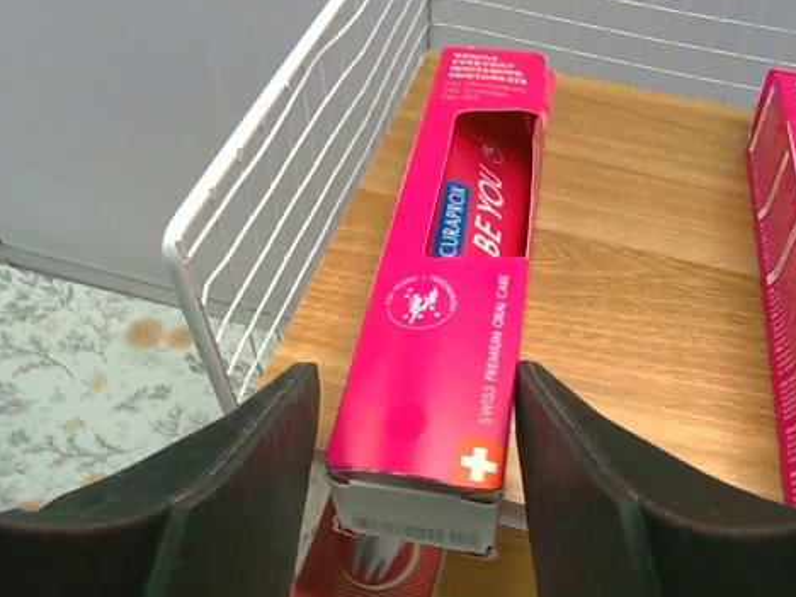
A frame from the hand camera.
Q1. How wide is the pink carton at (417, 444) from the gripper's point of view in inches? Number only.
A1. 1.3

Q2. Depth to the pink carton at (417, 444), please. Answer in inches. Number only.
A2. 5.0

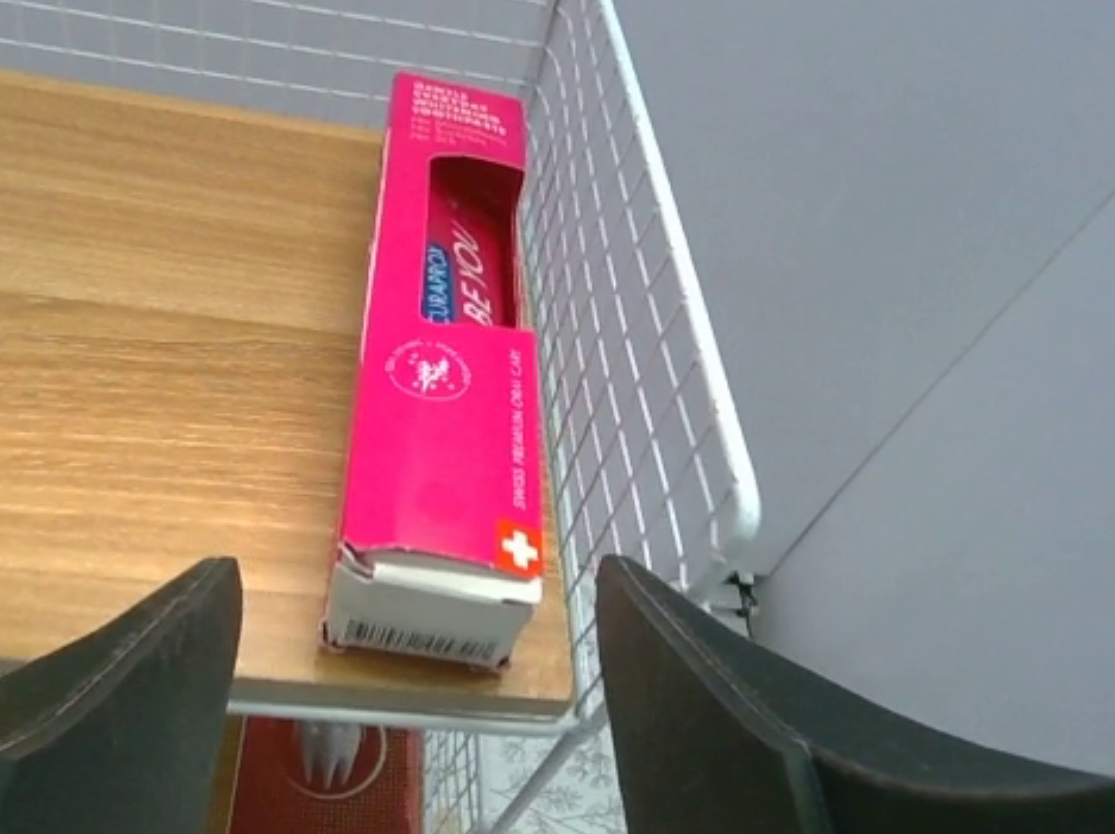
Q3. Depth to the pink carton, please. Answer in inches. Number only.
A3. 6.2

